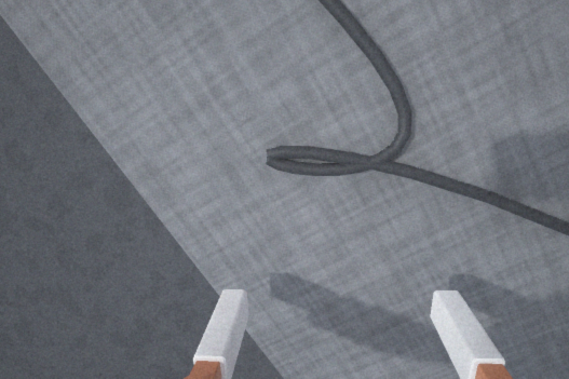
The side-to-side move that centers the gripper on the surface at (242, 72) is 4.1 cm left.
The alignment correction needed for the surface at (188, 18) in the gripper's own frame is 6.1 cm left and 11.4 cm up.
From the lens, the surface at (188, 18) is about 12.1 cm away.
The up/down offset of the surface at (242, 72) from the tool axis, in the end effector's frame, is 9.4 cm up.
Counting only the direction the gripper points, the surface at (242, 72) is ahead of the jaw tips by 2.4 cm.
